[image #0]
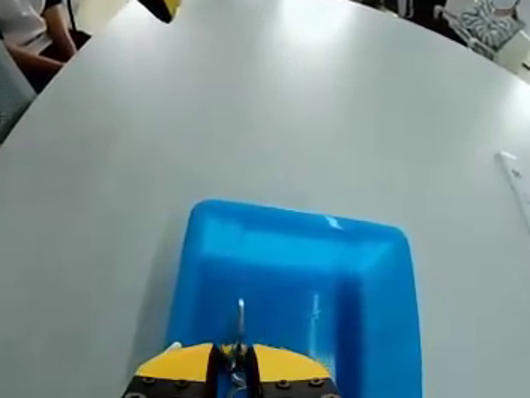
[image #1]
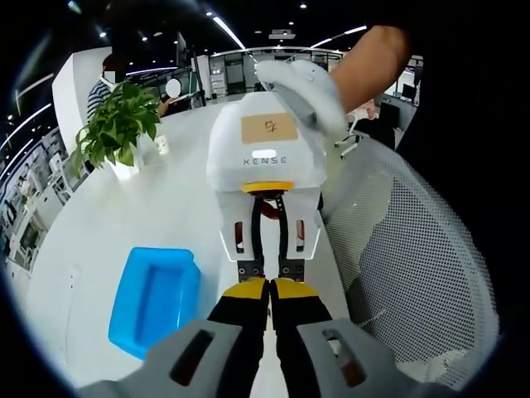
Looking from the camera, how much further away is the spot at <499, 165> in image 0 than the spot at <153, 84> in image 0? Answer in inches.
1.8 inches.

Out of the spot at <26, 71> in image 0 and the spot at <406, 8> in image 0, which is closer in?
The spot at <26, 71> in image 0.

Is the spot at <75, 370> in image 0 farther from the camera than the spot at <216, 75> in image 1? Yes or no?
No.

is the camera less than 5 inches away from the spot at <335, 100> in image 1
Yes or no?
Yes.

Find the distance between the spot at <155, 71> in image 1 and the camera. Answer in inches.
122.6 inches.

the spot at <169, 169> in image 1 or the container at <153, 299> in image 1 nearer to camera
The container at <153, 299> in image 1.

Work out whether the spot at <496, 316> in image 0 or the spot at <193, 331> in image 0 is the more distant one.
The spot at <496, 316> in image 0.

